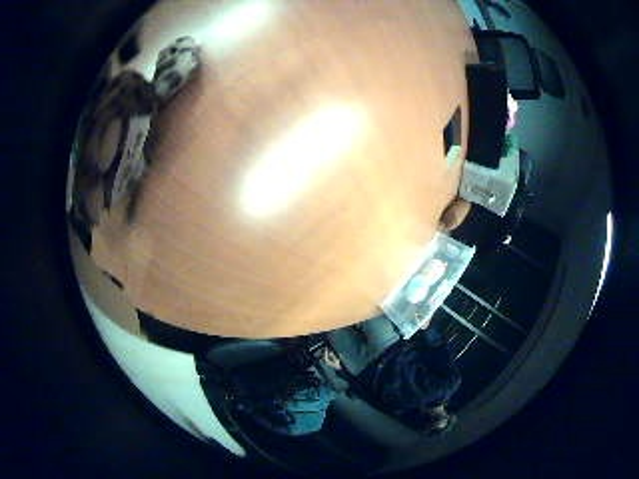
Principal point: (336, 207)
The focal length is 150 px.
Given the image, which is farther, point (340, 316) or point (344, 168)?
point (340, 316)

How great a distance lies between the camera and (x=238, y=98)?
0.258 feet

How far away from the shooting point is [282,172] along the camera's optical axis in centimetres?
12.2

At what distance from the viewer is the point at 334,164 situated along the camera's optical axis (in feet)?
0.486

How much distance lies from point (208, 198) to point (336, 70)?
155mm

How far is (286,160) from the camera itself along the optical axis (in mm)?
120

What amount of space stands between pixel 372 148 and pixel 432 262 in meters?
0.572

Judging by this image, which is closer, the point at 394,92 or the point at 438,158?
the point at 394,92

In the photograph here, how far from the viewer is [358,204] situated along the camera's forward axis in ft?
0.636

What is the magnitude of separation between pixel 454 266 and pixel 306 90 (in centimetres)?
68.2

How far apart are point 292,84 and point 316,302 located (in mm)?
313

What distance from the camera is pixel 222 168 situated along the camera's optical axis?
0.305ft

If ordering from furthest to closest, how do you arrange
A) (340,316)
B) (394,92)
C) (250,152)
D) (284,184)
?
(340,316)
(394,92)
(284,184)
(250,152)

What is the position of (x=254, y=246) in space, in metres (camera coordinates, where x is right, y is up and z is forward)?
(-0.080, -0.042, 0.133)

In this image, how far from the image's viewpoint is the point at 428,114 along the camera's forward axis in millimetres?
209

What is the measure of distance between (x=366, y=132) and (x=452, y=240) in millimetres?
631

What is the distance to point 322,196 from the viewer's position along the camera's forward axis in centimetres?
15.6

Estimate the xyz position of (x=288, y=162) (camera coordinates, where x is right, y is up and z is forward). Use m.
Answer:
(-0.040, 0.036, 0.122)

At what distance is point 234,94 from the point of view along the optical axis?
0.076 meters

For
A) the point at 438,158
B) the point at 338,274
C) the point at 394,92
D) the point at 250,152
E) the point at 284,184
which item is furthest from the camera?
the point at 438,158

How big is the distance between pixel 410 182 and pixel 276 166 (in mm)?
232

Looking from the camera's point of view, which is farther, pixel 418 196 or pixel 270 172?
pixel 418 196

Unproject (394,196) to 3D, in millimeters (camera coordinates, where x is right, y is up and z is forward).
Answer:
(100, 13, 239)
